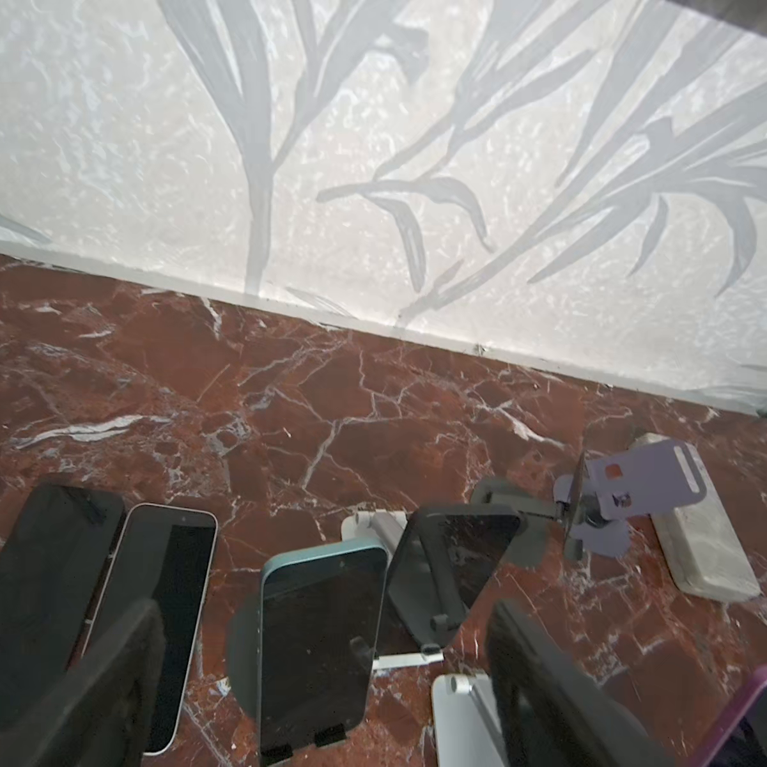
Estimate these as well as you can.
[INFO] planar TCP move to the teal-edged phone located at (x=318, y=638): Left: 3 mm, down: 140 mm.
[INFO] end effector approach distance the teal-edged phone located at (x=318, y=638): 91 mm.
